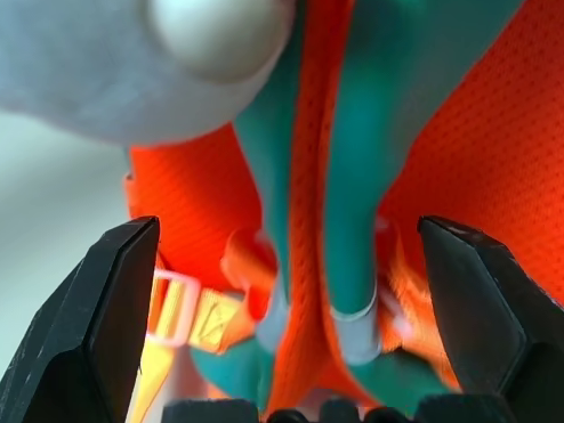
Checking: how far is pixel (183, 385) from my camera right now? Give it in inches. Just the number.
8.3
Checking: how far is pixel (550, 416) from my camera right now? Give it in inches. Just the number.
3.1
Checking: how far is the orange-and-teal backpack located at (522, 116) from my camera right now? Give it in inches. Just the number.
5.3
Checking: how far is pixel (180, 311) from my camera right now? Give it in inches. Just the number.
7.0
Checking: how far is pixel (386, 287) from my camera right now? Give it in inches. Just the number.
5.3
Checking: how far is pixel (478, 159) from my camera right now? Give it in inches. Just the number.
5.5
